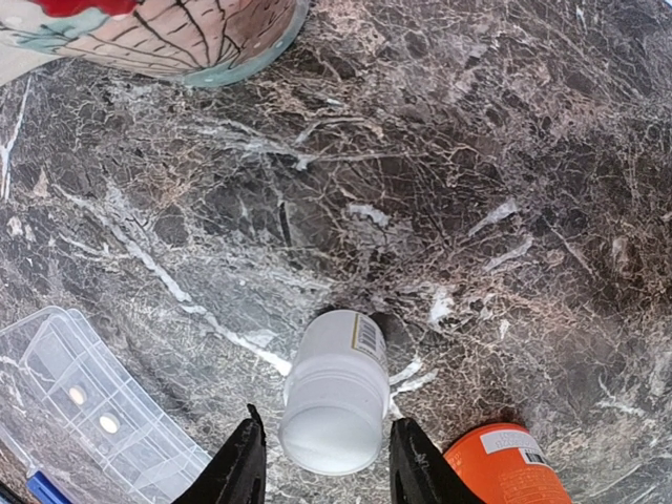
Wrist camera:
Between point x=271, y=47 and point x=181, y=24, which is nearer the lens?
Point x=181, y=24.
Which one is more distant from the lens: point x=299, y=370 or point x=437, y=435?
Point x=437, y=435.
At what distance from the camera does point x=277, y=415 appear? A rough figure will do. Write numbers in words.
Sixteen centimetres.
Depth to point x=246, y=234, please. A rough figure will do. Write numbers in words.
Fourteen centimetres.
